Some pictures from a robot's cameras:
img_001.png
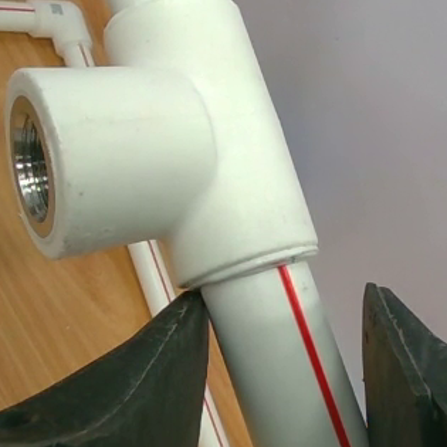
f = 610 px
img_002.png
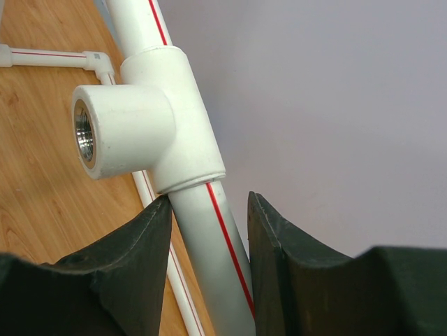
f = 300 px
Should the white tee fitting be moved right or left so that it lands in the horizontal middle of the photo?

right

